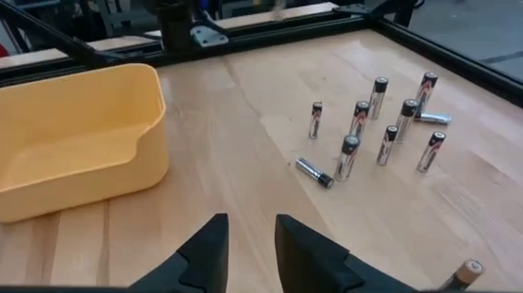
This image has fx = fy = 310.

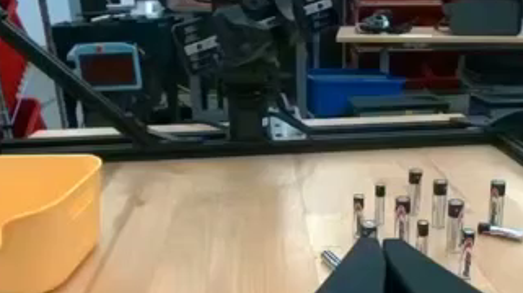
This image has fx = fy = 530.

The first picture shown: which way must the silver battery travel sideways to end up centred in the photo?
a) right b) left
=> b)
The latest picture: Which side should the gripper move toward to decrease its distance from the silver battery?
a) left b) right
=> b)
